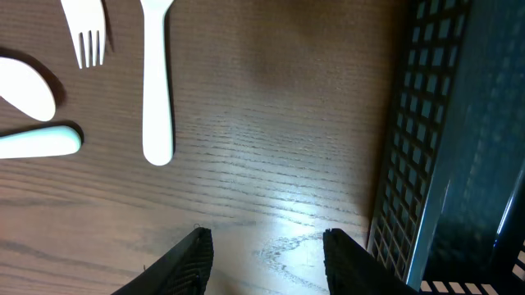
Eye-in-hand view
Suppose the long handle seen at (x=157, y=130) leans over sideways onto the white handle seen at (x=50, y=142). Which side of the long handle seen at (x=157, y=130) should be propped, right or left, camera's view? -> left
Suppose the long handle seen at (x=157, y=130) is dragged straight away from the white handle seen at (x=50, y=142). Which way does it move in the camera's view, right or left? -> right
